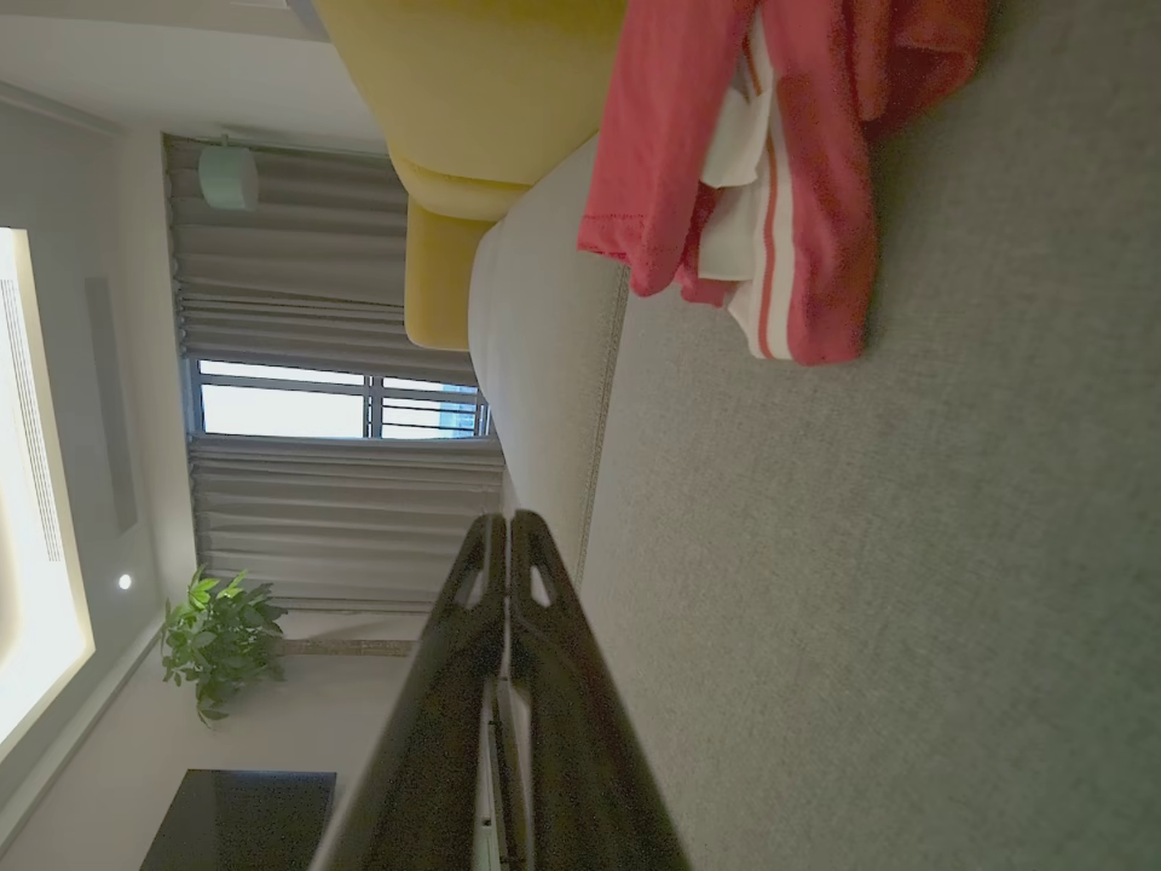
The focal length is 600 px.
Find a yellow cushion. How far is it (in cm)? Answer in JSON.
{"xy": [444, 237], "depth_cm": 260.1}
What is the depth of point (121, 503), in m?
3.544
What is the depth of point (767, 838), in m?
0.189
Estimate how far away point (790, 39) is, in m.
0.147
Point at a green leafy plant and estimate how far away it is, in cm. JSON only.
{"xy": [218, 630], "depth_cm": 326.3}
